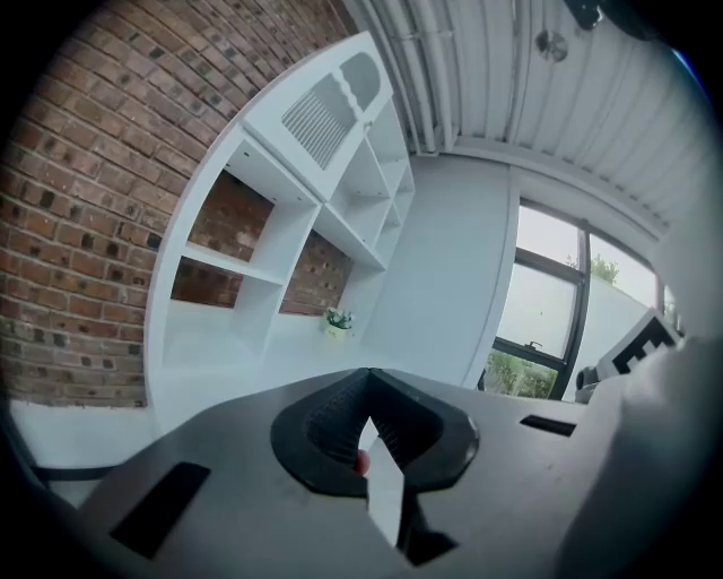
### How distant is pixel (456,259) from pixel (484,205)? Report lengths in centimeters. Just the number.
57.0

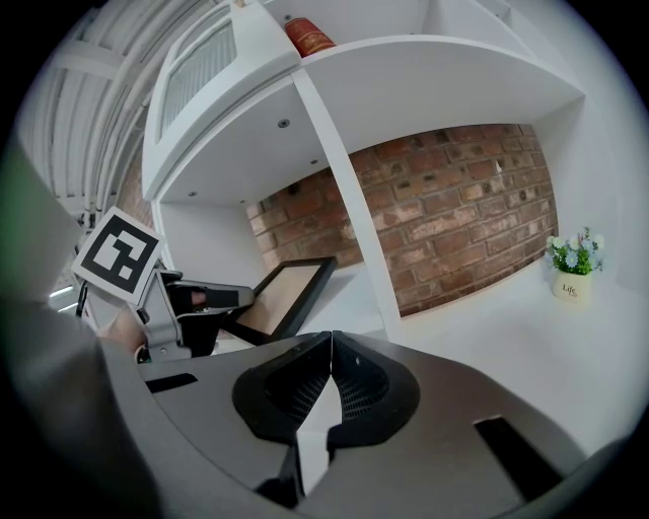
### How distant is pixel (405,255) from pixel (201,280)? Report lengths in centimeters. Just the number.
46.1

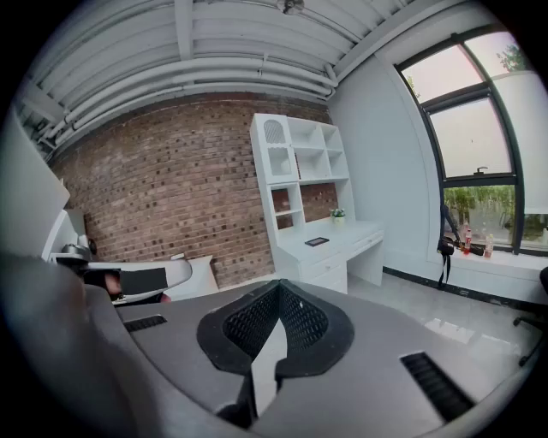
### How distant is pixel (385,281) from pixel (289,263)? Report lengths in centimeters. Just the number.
130.1

